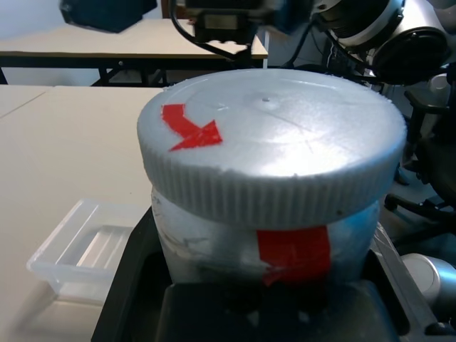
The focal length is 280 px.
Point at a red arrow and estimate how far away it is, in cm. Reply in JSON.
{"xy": [206, 135], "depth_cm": 6.2}
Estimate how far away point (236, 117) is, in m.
0.068
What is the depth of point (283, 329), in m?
0.058
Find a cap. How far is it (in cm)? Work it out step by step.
Pixel: (278, 149)
Edge pixels: (141, 149), (402, 149)
Apparent size = 402 − 141 = 261 px
Physical size ≈ 5.6 cm
Distance from the camera = focal length × physical size / apparent size = 280 × 5.6 / 261 = 6.0 cm
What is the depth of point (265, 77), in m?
0.087
